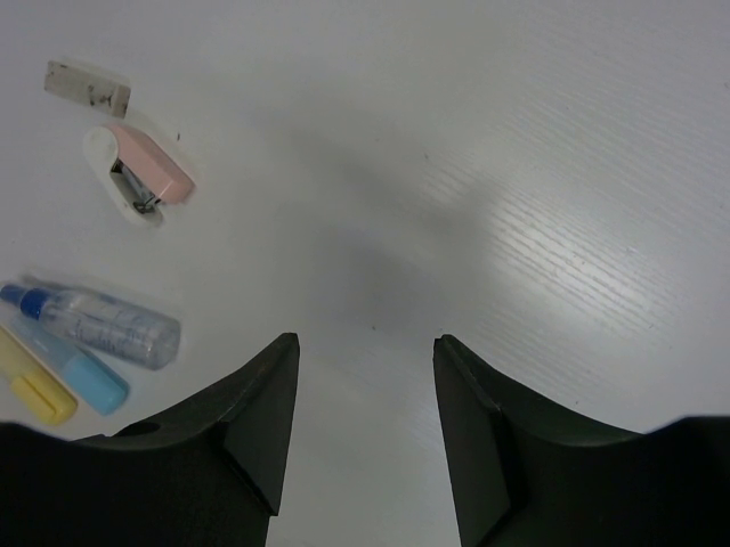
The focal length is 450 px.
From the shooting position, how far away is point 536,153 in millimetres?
247

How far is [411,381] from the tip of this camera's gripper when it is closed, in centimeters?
14.0

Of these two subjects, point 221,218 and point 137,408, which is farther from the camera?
point 137,408

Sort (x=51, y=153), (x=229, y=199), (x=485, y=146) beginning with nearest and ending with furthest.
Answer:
(x=485, y=146) < (x=229, y=199) < (x=51, y=153)

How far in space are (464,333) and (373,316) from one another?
0.056 m

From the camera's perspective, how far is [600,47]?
0.234 m

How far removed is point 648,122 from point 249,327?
0.262 metres

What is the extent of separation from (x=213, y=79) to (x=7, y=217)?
19.1 cm

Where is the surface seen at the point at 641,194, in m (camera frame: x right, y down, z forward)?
(0.144, -0.046, 0.239)

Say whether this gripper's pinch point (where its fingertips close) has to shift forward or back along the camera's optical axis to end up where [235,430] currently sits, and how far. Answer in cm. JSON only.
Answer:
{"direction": "back", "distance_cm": 7.1}

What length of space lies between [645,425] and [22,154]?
1.459 ft

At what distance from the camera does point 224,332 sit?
11.88 inches

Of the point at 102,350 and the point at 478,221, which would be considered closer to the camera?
the point at 478,221

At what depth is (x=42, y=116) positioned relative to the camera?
1.009 feet

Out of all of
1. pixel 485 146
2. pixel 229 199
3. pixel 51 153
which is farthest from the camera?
pixel 51 153

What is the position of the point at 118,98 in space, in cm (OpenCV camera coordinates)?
(-16.6, -11.8, 28.9)

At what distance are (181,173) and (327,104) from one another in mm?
104

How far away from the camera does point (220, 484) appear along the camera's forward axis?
70 mm

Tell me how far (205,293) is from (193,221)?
1.90 inches

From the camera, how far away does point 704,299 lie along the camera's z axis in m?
0.240

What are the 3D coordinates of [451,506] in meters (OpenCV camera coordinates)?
(0.050, 0.146, 0.286)

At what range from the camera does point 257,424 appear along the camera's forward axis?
9.2 cm

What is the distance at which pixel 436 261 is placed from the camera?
0.874 ft

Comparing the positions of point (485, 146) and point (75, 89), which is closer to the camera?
point (485, 146)

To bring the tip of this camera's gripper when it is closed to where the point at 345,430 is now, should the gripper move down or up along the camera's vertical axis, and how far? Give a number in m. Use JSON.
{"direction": "down", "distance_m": 0.078}

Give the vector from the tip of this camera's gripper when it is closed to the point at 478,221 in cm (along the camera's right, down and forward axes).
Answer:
(6.3, -5.5, 10.9)

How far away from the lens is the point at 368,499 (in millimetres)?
298
